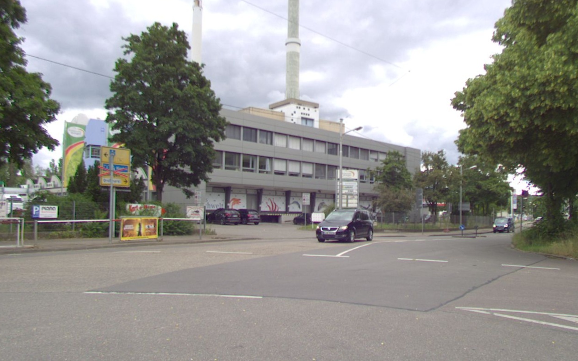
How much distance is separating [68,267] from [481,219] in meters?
67.0

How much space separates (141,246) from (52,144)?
644 cm

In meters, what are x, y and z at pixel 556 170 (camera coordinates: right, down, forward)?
(12.82, -0.46, 21.56)

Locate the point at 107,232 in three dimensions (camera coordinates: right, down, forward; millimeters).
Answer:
(-8446, 2362, 21874)

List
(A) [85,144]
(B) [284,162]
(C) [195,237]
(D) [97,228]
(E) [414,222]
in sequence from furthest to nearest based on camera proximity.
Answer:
1. (B) [284,162]
2. (E) [414,222]
3. (A) [85,144]
4. (C) [195,237]
5. (D) [97,228]

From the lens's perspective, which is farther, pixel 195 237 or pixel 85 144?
pixel 85 144

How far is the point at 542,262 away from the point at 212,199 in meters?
42.6

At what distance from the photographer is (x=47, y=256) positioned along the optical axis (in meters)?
13.9

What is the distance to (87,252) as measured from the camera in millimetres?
15818

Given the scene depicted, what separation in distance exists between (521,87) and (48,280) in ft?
50.8

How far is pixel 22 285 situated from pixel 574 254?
17.5 m

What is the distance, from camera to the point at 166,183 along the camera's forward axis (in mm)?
27344

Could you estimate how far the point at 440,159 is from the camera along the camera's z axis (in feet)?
191

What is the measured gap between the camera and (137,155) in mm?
24316

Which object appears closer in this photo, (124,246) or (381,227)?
(124,246)

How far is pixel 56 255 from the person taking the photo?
1477cm

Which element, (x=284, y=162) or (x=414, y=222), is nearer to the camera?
(x=414, y=222)

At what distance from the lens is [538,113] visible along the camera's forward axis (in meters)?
15.3

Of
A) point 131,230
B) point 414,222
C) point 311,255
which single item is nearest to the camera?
point 311,255

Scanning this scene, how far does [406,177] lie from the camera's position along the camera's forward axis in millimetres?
50133

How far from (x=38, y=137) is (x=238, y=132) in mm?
35079

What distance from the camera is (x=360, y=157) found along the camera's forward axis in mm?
69751

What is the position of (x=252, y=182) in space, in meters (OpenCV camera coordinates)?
(-4.20, 0.19, 54.19)
